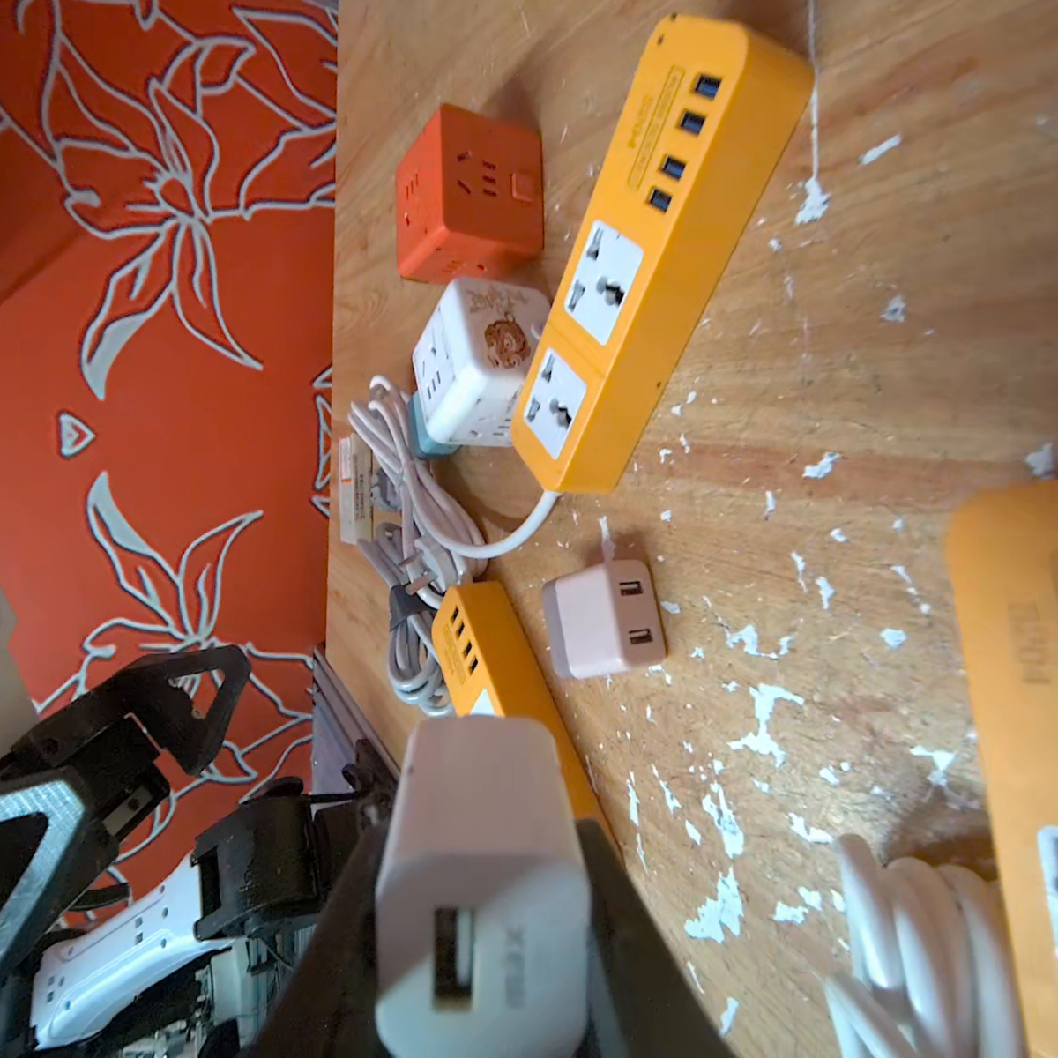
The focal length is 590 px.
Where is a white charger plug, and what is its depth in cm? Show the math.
Pixel: (485, 894)
Edges: (376, 886), (589, 886)
Apparent span = 589 - 376 = 213 px
Real span ≈ 2.4 cm
Distance from the camera = focal length · real span / apparent span = 590 · 2.4 / 213 = 6.6 cm
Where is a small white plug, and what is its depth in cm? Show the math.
Pixel: (602, 604)
Edges: (548, 630), (657, 608)
Apparent span = √((657 - 548)² + (630 - 608)²) = 111 px
Real span ≈ 4.8 cm
Distance from the camera = focal length · real span / apparent span = 590 · 4.8 / 111 = 25.5 cm
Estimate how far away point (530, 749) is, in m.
0.09
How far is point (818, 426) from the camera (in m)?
0.18
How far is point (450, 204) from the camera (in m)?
0.28
